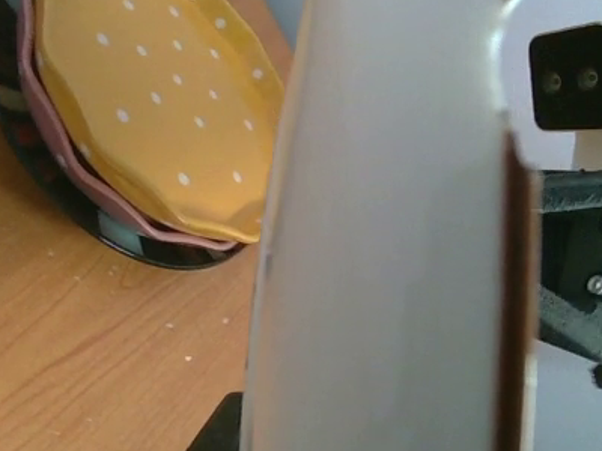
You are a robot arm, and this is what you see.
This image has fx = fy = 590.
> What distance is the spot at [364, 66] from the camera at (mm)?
Around 66 mm.
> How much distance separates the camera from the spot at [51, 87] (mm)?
Around 263 mm.
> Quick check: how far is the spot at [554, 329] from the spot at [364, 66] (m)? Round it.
Around 0.16 m.
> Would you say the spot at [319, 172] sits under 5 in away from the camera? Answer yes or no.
Yes.
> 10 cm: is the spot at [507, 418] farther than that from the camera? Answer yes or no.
No.
